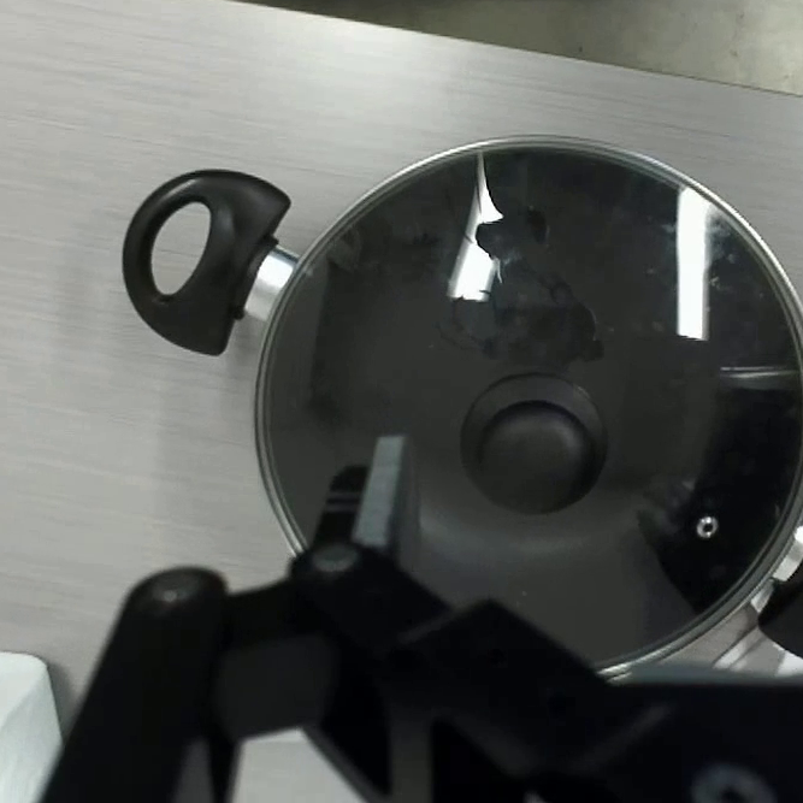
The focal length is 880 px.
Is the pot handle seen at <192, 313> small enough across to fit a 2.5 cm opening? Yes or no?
no
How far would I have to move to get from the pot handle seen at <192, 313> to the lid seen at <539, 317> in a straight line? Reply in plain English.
I get 15.1 cm.
